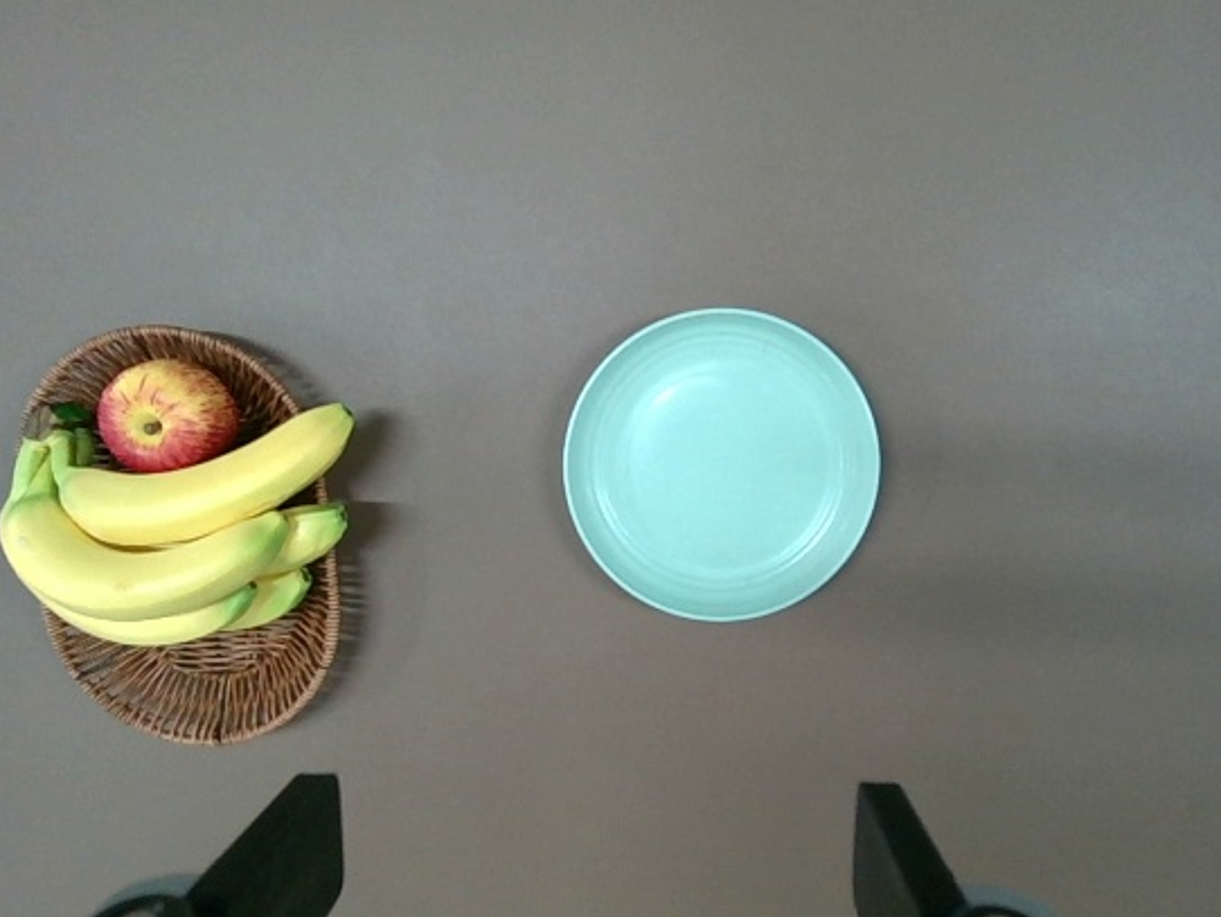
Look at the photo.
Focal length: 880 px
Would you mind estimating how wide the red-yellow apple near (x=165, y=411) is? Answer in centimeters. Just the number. 7.6
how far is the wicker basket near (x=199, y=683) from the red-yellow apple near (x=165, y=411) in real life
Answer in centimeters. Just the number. 20.3
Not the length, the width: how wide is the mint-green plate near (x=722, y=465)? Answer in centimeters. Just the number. 20.0
